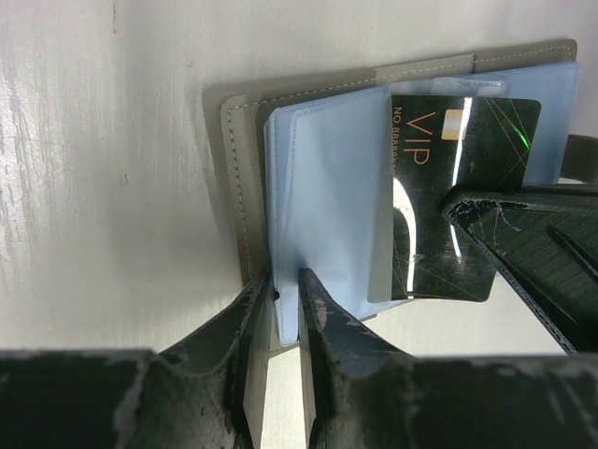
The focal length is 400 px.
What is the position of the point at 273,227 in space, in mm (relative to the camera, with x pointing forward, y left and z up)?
(140, 9, -1)

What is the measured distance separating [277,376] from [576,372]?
152 mm

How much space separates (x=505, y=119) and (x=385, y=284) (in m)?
0.08

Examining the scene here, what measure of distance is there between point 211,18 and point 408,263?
0.11m

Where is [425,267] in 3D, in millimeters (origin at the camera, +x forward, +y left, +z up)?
(167, -52, -17)

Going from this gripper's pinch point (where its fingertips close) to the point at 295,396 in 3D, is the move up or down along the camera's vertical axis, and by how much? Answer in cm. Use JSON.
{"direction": "down", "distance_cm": 5.8}

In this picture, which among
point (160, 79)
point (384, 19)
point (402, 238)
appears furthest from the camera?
point (402, 238)

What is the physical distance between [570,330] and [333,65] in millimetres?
125

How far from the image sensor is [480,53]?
156 millimetres

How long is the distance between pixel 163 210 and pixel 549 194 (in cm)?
13.3

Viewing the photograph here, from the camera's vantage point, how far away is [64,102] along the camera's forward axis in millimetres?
104

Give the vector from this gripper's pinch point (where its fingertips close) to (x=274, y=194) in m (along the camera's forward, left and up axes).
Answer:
(-0.014, 0.002, 0.029)

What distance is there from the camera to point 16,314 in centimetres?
11.8

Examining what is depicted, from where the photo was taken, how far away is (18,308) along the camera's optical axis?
0.385 ft

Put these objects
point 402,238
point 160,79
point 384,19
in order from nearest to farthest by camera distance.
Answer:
point 160,79
point 384,19
point 402,238

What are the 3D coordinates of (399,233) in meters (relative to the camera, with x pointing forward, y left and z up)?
(0.161, -0.040, -0.004)

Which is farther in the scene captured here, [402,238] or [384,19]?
[402,238]

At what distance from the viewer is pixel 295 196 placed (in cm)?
13.8

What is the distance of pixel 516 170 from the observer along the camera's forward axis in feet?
0.50

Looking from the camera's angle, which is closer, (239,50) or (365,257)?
(239,50)

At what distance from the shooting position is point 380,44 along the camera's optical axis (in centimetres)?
13.7

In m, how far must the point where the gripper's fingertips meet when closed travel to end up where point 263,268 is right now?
0.007

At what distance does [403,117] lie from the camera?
14.4 cm

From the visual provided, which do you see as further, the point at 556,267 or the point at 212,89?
the point at 556,267

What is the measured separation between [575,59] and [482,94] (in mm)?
64

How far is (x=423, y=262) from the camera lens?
0.17 metres

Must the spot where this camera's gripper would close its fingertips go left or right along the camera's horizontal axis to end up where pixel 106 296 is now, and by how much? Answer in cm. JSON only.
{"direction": "left", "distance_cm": 5.5}
